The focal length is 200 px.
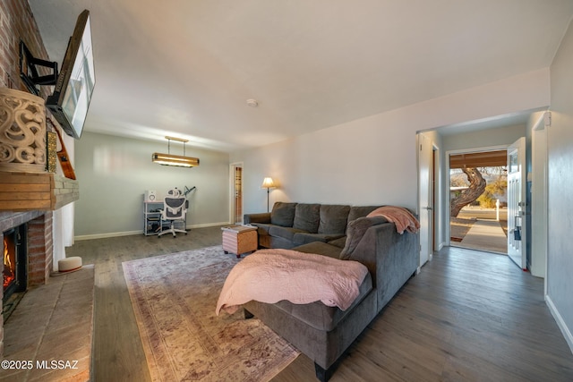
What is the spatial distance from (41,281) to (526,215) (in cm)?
584

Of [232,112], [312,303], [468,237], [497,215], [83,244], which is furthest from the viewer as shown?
[497,215]

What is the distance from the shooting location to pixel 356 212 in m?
3.09

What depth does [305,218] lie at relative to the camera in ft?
12.2

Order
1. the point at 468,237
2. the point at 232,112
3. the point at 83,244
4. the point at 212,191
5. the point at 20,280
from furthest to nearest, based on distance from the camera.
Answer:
the point at 212,191 → the point at 468,237 → the point at 83,244 → the point at 232,112 → the point at 20,280

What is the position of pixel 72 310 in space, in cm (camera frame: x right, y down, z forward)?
(-148, 83, 137)

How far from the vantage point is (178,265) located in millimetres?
3012

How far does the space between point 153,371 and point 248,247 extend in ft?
7.10

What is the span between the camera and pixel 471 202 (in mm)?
8914

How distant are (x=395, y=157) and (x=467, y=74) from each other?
1180 millimetres

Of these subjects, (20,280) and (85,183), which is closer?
(20,280)

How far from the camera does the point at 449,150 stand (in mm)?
4094

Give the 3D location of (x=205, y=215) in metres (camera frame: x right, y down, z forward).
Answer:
(-2.52, 0.75, 6.21)

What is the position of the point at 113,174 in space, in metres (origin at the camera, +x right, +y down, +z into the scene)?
(-4.16, -0.41, 4.80)

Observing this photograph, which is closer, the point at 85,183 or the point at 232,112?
the point at 232,112

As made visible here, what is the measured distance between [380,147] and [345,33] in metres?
1.95

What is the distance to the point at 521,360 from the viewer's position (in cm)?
134

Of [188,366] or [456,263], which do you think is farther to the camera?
[456,263]

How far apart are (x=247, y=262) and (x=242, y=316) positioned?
0.63m

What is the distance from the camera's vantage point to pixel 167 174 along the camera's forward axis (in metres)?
5.59

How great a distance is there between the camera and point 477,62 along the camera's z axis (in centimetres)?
185

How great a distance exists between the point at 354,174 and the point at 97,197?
18.6 ft

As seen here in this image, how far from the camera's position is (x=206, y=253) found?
3.56 meters
